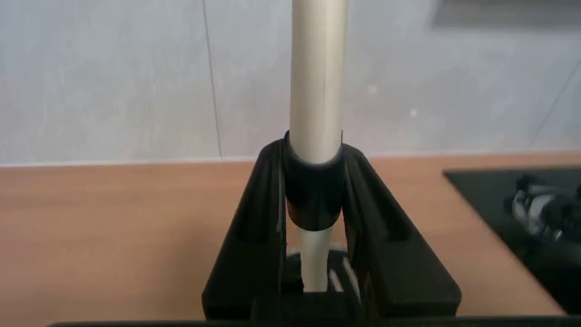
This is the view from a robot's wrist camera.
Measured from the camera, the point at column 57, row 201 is 0.51 m away.
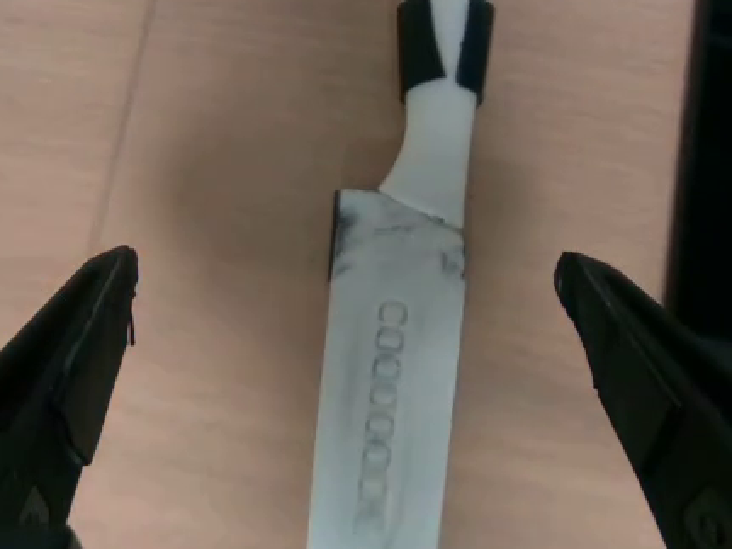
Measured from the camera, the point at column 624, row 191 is 0.20 m away.
